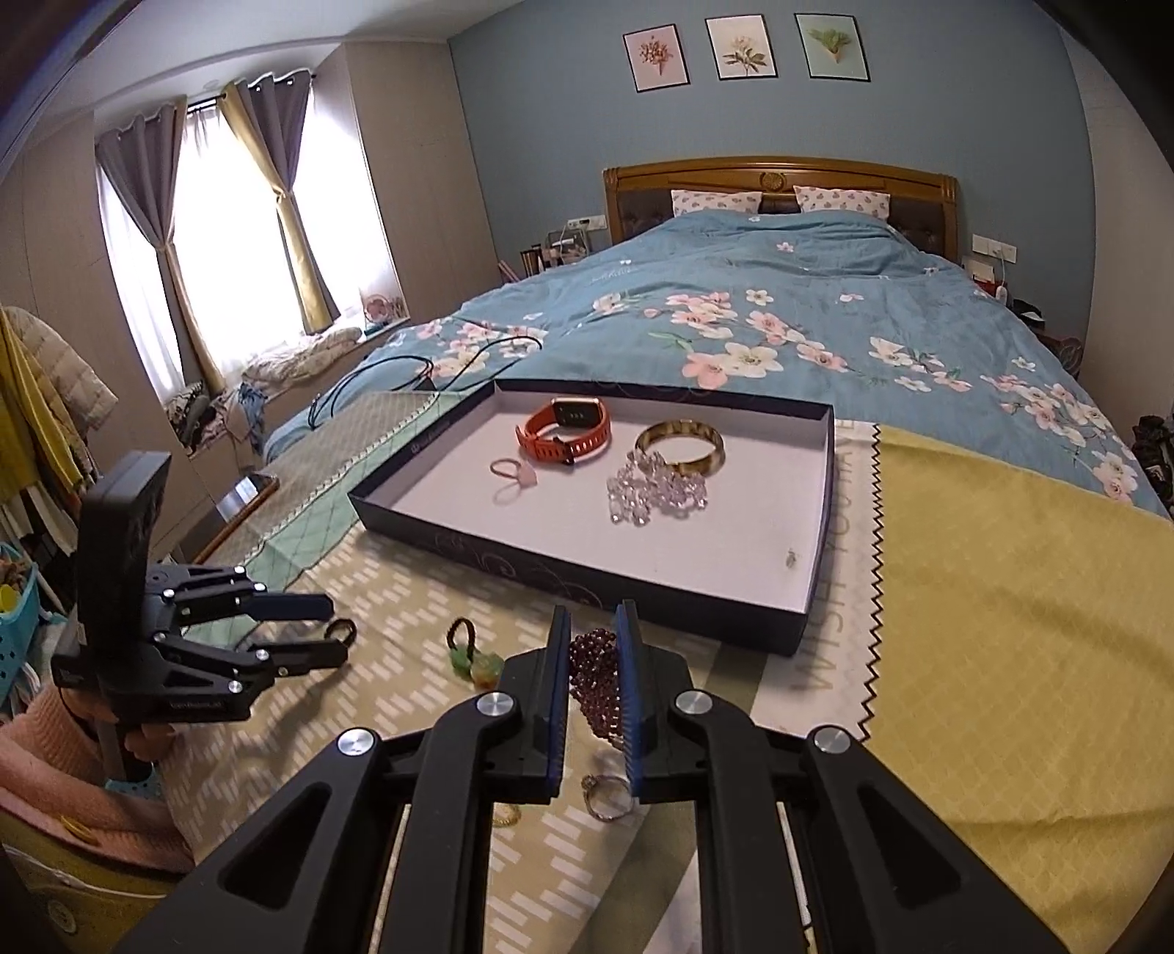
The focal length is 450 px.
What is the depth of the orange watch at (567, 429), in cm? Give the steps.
Actual span: about 7.1 cm
Edges: (526, 454), (604, 407)
Span in pixels = sqrt((604 - 526)^2 + (454 - 407)^2) = 91 px
Distance from the camera = focal length * actual span / span in pixels = 450 * 7.1 / 91 = 35.1 cm
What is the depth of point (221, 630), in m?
0.242
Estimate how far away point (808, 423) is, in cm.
29.0
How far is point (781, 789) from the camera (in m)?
0.063
